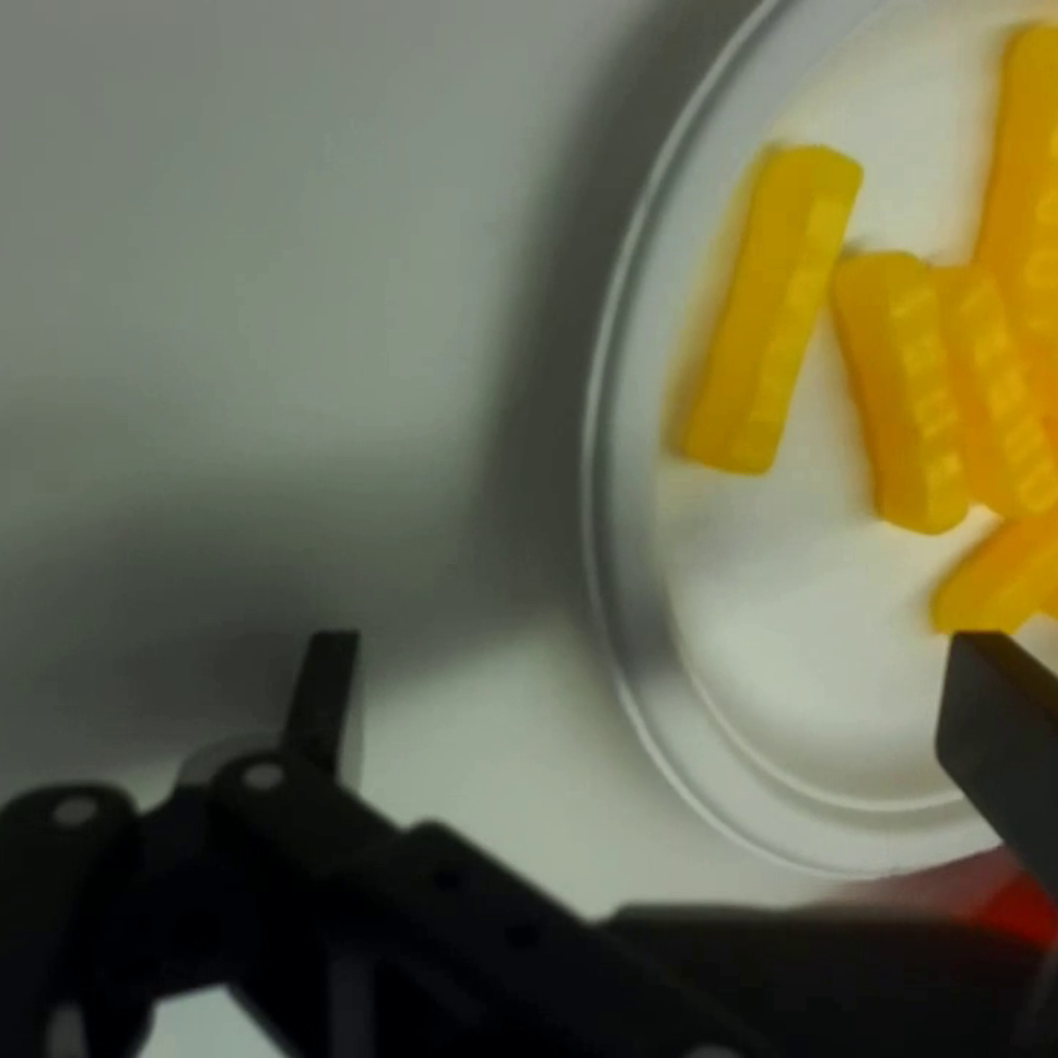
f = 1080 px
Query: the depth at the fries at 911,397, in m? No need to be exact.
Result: 0.19 metres
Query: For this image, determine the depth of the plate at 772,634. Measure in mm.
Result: 207 millimetres
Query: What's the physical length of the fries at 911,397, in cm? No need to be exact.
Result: 5 centimetres
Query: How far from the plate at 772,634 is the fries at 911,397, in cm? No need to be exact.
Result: 5 centimetres
